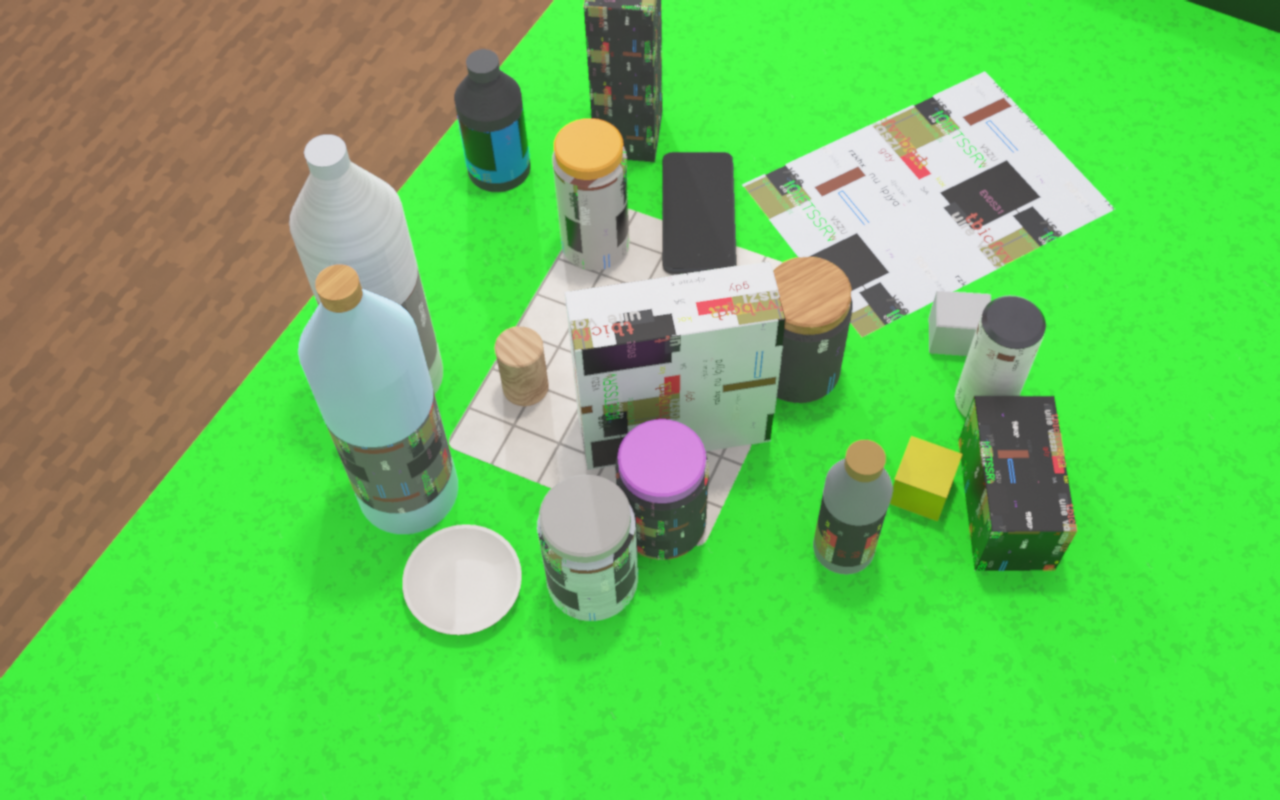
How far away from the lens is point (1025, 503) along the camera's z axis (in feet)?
3.76

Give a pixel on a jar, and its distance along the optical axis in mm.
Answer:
(591,193), 1261 mm

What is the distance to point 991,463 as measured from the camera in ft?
3.83

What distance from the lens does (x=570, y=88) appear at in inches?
58.62

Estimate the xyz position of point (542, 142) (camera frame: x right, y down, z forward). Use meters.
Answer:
(-0.099, -0.262, 1.452)

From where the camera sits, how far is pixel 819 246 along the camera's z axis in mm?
1378

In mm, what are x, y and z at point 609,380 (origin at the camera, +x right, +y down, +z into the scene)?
(-24, -15, 1134)

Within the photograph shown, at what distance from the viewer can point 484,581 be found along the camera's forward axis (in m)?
1.20

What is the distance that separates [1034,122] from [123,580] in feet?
3.21

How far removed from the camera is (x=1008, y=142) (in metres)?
1.44

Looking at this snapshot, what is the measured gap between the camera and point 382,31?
2405mm

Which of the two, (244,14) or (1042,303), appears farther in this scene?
(244,14)

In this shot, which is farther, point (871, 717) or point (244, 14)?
point (244, 14)

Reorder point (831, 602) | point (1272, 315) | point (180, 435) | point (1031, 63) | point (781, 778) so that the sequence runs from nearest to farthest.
point (781, 778) < point (831, 602) < point (1272, 315) < point (1031, 63) < point (180, 435)

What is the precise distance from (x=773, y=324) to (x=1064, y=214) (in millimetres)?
441

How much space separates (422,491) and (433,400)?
0.10 metres

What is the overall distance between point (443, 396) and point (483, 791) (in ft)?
1.20

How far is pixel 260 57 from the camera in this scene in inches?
93.69
